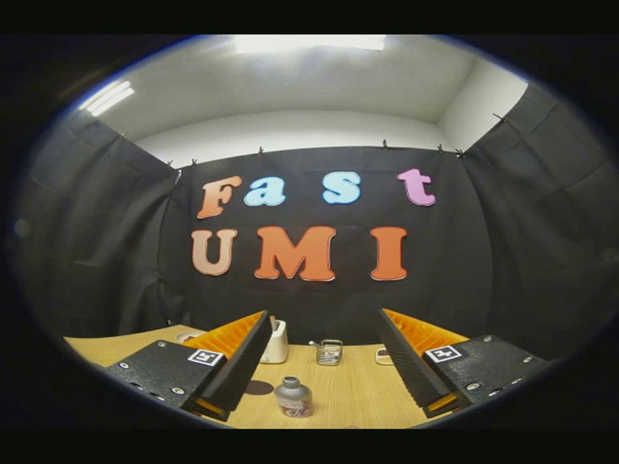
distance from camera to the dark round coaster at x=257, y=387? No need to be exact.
46 cm.
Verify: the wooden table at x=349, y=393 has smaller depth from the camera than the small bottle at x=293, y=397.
No.
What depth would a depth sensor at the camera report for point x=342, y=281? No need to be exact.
95 cm.
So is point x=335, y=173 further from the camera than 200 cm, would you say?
No.
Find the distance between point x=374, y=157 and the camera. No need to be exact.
115 cm.
